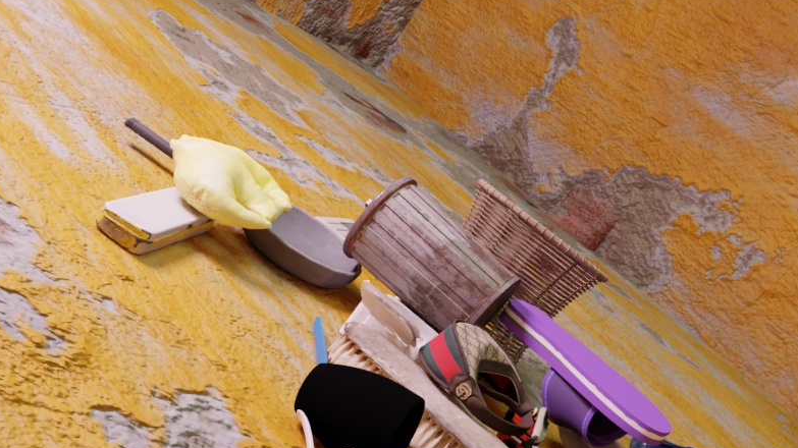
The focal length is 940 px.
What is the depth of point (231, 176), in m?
1.073
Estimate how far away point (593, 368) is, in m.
1.109
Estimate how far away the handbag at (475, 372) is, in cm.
103.4
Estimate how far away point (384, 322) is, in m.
1.046
